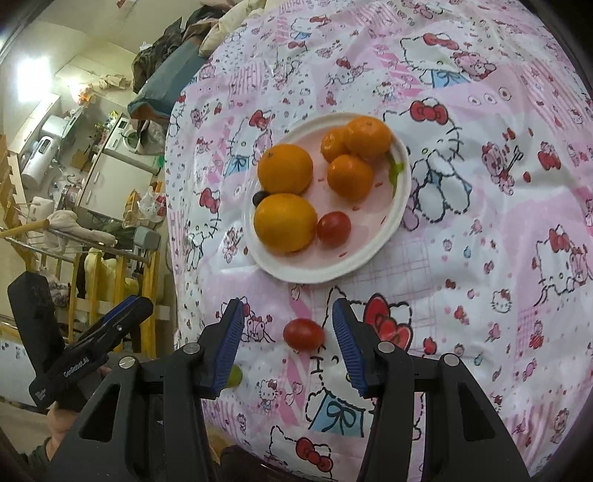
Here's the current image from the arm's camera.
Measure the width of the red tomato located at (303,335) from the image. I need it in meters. That'd be about 0.038 metres.
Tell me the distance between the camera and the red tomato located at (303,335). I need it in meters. It's roughly 0.191 metres from the lens.
